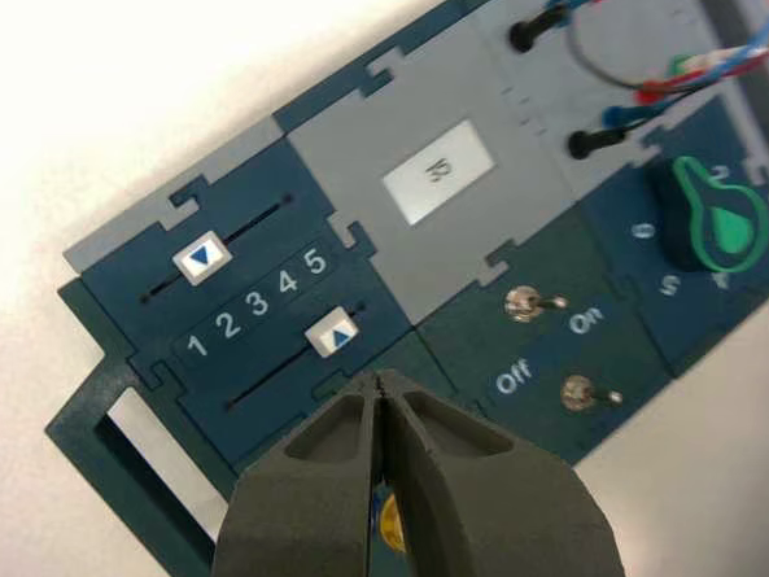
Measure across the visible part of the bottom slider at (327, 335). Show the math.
Actual size ≈ 2.0 cm
Edges: (313, 346), (350, 318)
Size in pixels = √((350 - 313)² + (346 - 318)²) = 46 px
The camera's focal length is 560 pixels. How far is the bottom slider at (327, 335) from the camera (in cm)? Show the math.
Distance from the camera = focal length · actual size / size in pixels = 560 · 2.0 / 46 = 24.3 cm
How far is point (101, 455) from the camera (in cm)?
22.6
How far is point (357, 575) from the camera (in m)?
0.069
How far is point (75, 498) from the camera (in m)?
0.310
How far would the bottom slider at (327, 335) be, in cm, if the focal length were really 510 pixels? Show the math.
Distance from the camera = focal length · actual size / size in pixels = 510 · 2.0 / 46 = 22.2 cm
